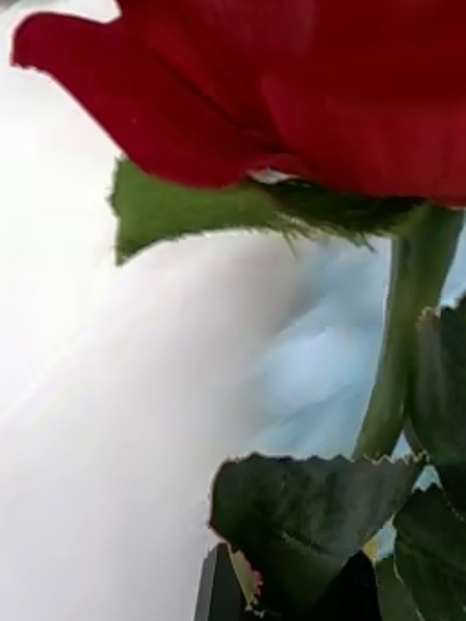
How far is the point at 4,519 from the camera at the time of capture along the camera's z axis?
287 millimetres

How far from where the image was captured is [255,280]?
31.9 cm

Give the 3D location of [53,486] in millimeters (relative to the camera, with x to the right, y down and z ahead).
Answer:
(-69, 67, 292)

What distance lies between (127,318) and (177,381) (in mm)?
34

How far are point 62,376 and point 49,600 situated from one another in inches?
3.32

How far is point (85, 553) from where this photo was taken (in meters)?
0.30

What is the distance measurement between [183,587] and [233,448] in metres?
0.06

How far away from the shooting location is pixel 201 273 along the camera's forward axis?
12.19 inches

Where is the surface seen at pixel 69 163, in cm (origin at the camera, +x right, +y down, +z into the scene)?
(-6.6, -6.1, 29.0)

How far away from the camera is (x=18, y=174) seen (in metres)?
0.28

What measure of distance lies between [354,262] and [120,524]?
0.496 ft

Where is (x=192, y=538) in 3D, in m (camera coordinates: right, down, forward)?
(-0.016, 0.094, 0.312)

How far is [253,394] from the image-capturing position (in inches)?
12.58

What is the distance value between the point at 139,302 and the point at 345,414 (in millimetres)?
109

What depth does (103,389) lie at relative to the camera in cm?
29.8

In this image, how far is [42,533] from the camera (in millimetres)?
291

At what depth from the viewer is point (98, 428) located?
0.976ft

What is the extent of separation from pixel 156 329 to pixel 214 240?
4.5 centimetres
